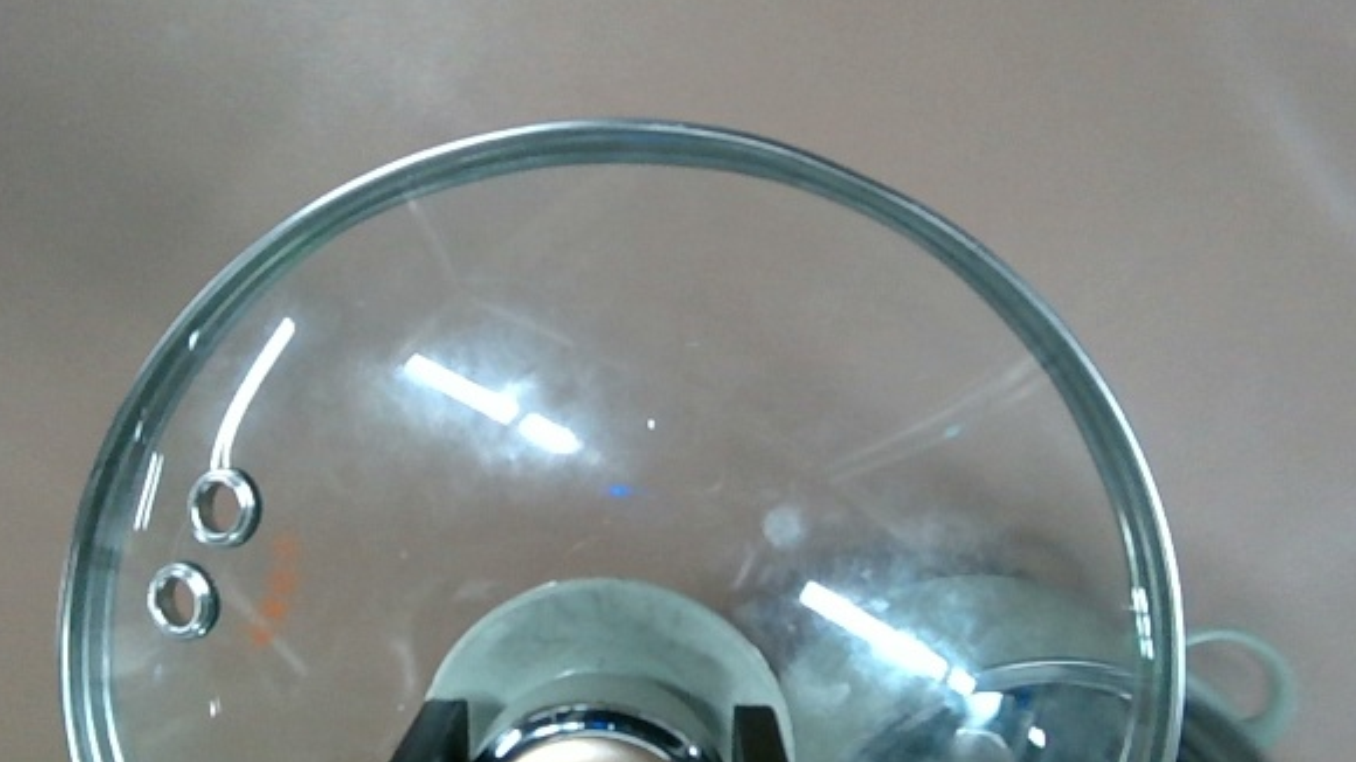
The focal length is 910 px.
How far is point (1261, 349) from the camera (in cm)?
50.6
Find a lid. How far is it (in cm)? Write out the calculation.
Pixel: (312, 475)
Endpoints: (99, 465), (1164, 530)
Apparent size = √((1164 - 99)² + (530 - 465)²) = 1067 px
Physical size ≈ 21.7 cm
Distance from the camera = focal length · physical size / apparent size = 910 · 21.7 / 1067 = 18.5 cm
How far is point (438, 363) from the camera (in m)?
0.197
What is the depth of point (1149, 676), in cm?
18.9
